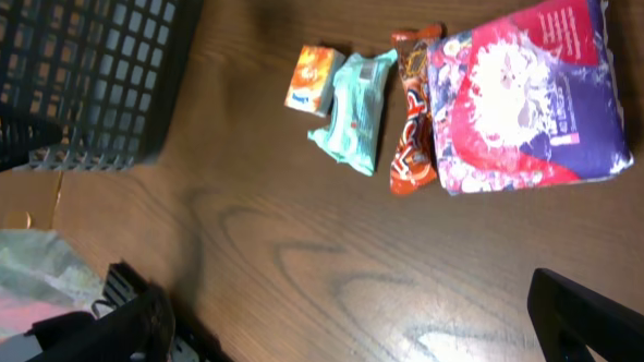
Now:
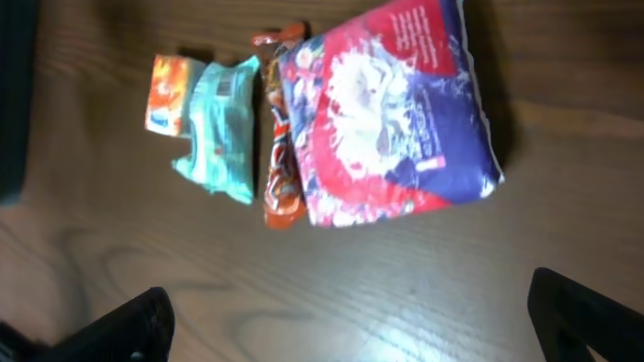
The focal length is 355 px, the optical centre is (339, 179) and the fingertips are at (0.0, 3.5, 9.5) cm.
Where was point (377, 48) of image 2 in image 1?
[524, 40]
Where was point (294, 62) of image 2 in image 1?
[442, 51]
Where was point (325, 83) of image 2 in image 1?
[469, 69]
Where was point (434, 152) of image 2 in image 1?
[569, 129]
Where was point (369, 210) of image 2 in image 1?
[498, 178]
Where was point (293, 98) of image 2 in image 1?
[438, 80]
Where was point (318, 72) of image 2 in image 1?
[464, 59]
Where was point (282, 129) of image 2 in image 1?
[416, 109]
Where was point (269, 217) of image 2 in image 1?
[395, 182]
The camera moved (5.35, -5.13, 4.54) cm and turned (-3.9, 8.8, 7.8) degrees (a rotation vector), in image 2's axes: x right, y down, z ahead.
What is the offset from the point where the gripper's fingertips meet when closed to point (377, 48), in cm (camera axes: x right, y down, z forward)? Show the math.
Same point in image 1: (524, 40)
Lens distortion: small
Without the rotation = (524, 40) rotated by (3.9, -8.8, -7.8) degrees = (443, 1)
Parallax in x = 443 - 377 = 66 px
Pixels from centre = 443 - 339 = 104 px
Depth = (focal length * move right - pixels from centre * move ahead) / parallax = (355 * 5.35 - 104 * 4.54) / 66 = (1899.25 - 472.16) / 66 = 1427.09 / 66 = 21.6 cm
Right of the camera = (x - centre x) * depth / focal length = (377 - 339) * 21.6 / 355 = 2.3 cm
Down from the camera = (y - centre y) * depth / focal length = (48 - 179) * 21.6 / 355 = -8.0 cm
From the fingertips = (right, down, depth) - fingertips = (2.3, -8.0, 21.6) - (0.0, 3.5, 9.5) = (2.3, -11.5, 12.1) cm
Between the fingers? no
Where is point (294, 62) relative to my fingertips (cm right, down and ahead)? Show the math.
Same point in image 1: (442, 51)
Lens distortion: small
Without the rotation = (442, 51) rotated by (3.9, -8.8, -7.8) degrees = (367, 18)
Parallax in x = 367 - 294 = 73 px
Pixels from centre = 367 - 339 = 28 px
Depth = (focal length * move right - pixels from centre * move ahead) / parallax = (355 * 5.35 - 28 * 4.54) / 73 = (1899.25 - 127.12) / 73 = 1772.13 / 73 = 24.3 cm
Right of the camera = (x - centre x) * depth / focal length = (294 - 339) * 24.3 / 355 = -3.1 cm
Down from the camera = (y - centre y) * depth / focal length = (62 - 179) * 24.3 / 355 = -8.0 cm
From the fingertips = (right, down, depth) - fingertips = (-3.1, -8.0, 24.3) - (0.0, 3.5, 9.5) = (-3.1, -11.5, 14.8) cm
Between the fingers? no
